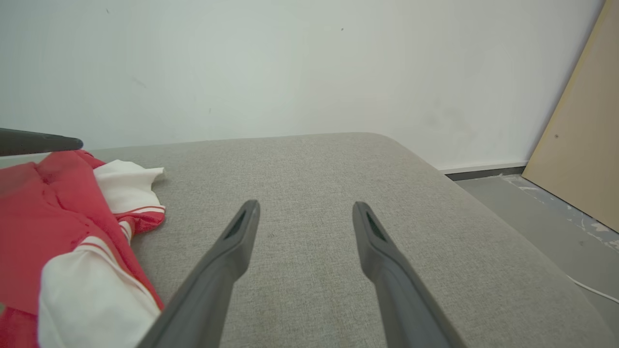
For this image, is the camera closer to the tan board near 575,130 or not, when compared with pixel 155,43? nope
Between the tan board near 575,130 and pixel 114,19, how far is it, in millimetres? about 1448 mm
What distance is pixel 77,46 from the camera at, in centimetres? about 52.3 cm
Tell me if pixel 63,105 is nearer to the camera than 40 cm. nope
